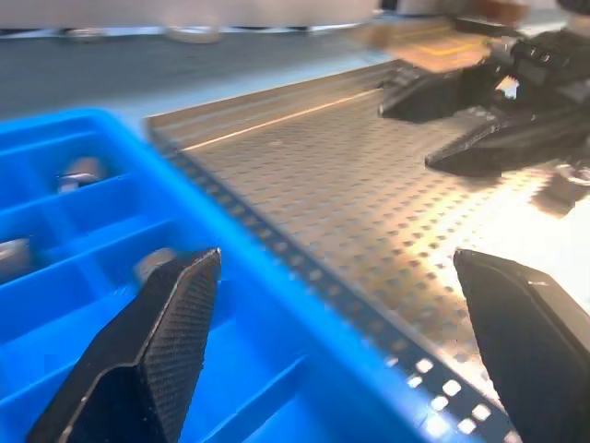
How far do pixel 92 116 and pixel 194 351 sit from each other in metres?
0.25

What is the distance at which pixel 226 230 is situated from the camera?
0.19 metres

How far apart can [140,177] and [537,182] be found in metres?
0.39

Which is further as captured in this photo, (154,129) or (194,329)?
(154,129)

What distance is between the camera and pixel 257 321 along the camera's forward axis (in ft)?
0.61

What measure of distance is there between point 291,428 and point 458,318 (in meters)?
0.13

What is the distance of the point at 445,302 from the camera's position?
0.24 meters

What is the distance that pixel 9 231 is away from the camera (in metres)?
0.21

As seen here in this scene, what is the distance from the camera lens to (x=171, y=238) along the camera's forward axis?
0.22 m

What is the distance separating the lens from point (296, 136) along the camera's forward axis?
39.5 centimetres

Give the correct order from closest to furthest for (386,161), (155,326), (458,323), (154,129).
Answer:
1. (155,326)
2. (458,323)
3. (154,129)
4. (386,161)

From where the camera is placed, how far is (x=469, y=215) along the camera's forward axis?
1.052 feet

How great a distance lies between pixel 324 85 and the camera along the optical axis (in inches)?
18.03

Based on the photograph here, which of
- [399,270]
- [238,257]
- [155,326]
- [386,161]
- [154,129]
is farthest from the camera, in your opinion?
[386,161]

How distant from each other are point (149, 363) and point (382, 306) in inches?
7.36

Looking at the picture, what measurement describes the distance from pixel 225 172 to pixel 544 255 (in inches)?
10.80

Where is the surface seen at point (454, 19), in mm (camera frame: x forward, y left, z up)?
(947, -408, 530)

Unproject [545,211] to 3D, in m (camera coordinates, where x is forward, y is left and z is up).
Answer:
(0.340, -0.233, 0.008)

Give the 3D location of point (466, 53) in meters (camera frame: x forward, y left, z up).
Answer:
(0.775, -0.360, 0.360)

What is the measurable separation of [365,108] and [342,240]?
0.892 ft

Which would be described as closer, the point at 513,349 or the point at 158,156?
the point at 513,349

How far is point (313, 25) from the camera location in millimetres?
752

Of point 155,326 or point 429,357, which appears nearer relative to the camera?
point 155,326
